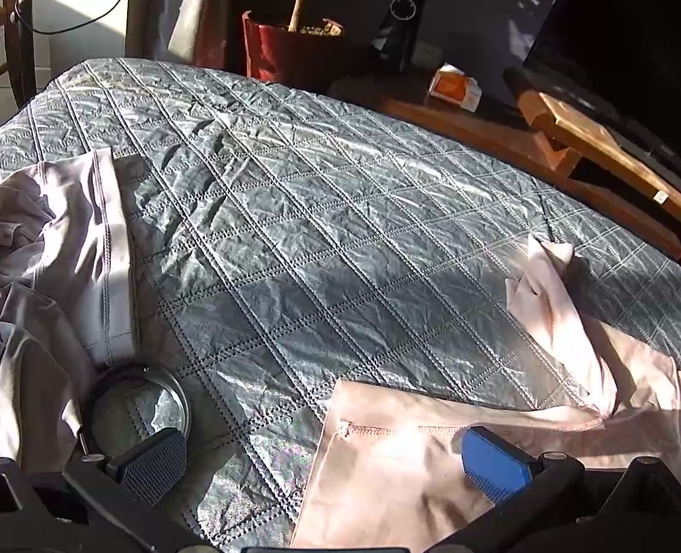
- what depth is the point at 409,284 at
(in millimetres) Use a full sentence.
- The estimated depth of the point at 409,284 from the camera is 278 mm.
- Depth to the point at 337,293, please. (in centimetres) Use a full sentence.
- Seen from the camera, the point at 337,293 lies at a depth of 25 cm.
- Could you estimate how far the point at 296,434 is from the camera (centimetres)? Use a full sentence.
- In this image, the depth of the point at 296,434 is roughly 19 cm.
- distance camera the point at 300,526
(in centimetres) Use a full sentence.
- The camera is separated from the point at 300,526 by 16 cm.
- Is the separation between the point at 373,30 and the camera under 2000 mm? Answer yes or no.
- Yes
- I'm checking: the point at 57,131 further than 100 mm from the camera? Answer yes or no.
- Yes
